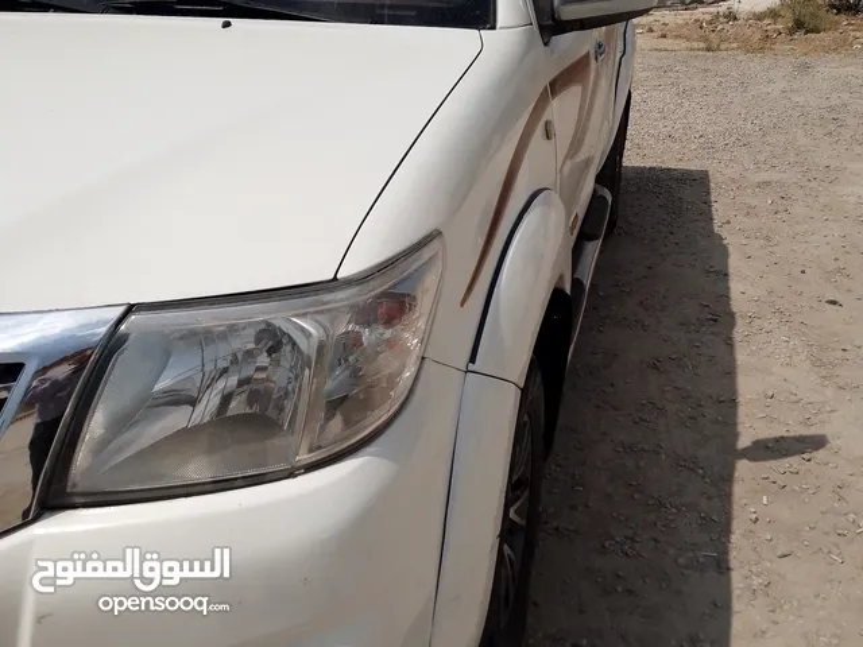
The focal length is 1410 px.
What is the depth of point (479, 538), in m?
2.794
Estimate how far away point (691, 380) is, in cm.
525.9
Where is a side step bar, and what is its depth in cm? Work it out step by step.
Location: (587, 254)
Edge pixels: (569, 353), (602, 186)
Apparent span = sqrt((602 - 569)**2 + (353 - 186)**2) = 170 px
Actual span ~ 58.5 cm
Distance = focal length * actual span / apparent span = 1410 * 58.5 / 170 = 485.2 cm
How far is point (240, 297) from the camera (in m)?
2.599
